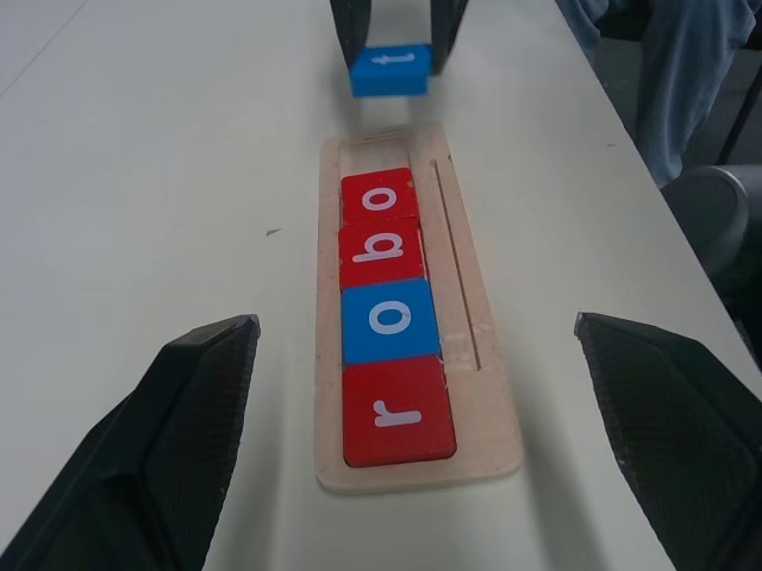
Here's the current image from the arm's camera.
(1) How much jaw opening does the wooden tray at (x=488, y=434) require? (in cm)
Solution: That'd be about 5.4 centimeters.
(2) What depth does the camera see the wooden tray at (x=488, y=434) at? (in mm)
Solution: Its depth is about 121 millimeters.
